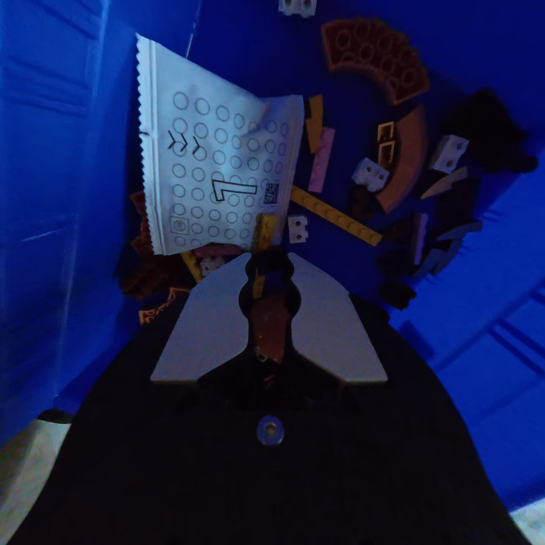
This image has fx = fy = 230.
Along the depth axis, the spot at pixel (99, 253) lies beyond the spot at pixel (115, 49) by 4.4 cm.
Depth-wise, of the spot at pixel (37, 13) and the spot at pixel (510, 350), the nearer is the spot at pixel (37, 13).
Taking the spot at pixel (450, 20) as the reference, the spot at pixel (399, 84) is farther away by 2.1 cm.
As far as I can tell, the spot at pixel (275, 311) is 15.2 cm from the camera.
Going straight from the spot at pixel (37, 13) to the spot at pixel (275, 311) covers 14.4 cm.
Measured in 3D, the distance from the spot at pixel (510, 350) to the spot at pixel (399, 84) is 12.9 cm.
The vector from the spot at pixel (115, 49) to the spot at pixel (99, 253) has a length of 8.8 cm.
